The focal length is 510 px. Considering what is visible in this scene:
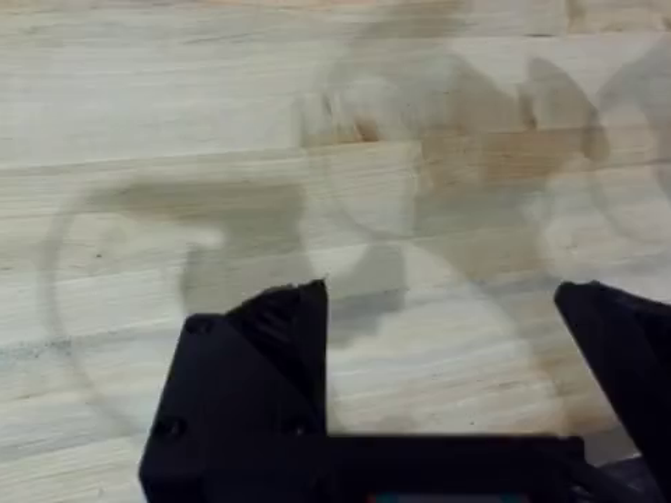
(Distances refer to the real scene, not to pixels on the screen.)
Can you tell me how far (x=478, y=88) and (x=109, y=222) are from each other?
1.166 ft

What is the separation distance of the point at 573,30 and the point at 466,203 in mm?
208

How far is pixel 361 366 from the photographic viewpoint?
18.61 inches

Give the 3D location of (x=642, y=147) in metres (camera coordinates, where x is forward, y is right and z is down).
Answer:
(0.538, 0.321, -0.109)

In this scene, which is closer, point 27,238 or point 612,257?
point 27,238

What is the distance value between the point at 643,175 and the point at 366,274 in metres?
0.319

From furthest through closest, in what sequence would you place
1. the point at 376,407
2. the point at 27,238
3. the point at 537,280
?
the point at 537,280
the point at 376,407
the point at 27,238

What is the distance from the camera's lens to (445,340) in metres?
0.493

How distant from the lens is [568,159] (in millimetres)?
517

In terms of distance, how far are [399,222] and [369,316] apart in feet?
0.300

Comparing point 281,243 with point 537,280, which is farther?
point 537,280

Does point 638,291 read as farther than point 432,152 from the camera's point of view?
Yes

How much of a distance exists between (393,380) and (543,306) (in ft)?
0.566

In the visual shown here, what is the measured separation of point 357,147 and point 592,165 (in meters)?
0.250

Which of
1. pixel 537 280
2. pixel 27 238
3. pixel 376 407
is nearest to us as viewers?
pixel 27 238

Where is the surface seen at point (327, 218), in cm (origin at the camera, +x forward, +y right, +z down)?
(45.9, -0.7, -3.0)

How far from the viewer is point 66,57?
0.400 meters

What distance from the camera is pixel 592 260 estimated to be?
530 mm

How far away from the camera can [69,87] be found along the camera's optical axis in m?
0.402

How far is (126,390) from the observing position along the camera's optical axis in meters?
0.422

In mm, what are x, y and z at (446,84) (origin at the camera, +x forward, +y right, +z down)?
(482, 104, -157)

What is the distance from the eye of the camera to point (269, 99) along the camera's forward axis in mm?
441

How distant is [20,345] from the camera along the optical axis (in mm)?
401
